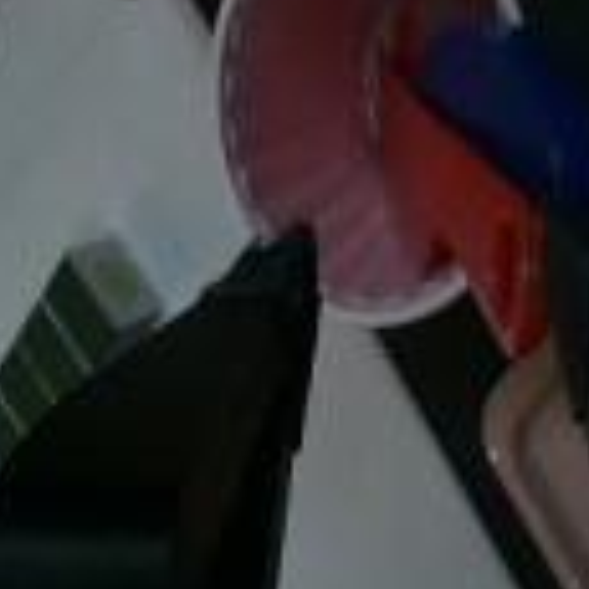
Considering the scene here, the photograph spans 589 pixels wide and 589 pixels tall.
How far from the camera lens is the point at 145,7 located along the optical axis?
0.388 meters

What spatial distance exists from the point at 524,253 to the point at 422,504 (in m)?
0.216

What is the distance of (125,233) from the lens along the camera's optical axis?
0.408 m

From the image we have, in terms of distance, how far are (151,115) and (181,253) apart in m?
0.052

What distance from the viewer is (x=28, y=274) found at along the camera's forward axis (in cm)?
43.5

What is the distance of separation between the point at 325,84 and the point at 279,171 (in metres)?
0.042

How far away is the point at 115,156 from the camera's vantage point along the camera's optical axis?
1.329ft

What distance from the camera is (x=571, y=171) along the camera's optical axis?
17.0 cm

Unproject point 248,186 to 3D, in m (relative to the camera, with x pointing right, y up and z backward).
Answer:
(-0.015, 0.028, -0.275)

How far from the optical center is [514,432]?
337mm

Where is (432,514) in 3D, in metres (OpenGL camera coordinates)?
(0.062, -0.073, -0.362)

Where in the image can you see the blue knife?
(504, 115)

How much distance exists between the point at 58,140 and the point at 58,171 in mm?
12

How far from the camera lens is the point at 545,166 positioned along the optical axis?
0.173 m

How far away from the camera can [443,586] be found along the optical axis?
0.365m

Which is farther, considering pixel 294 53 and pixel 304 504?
pixel 304 504

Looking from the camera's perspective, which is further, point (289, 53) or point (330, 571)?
point (330, 571)
